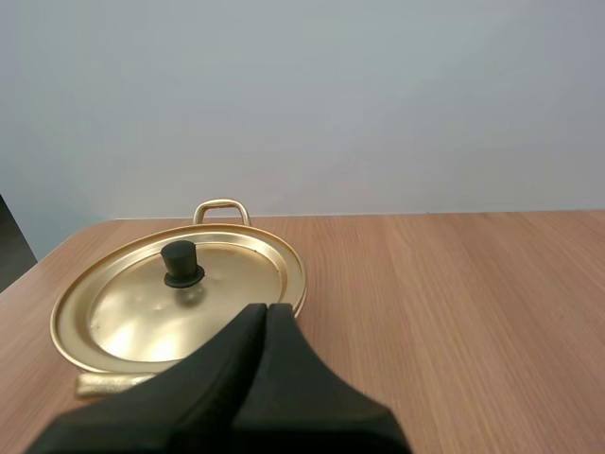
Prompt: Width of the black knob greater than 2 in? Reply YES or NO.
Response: NO.

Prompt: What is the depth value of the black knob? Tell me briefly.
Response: That's 9.4 in.

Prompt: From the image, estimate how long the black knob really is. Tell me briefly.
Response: Best guess, 1.2 in.

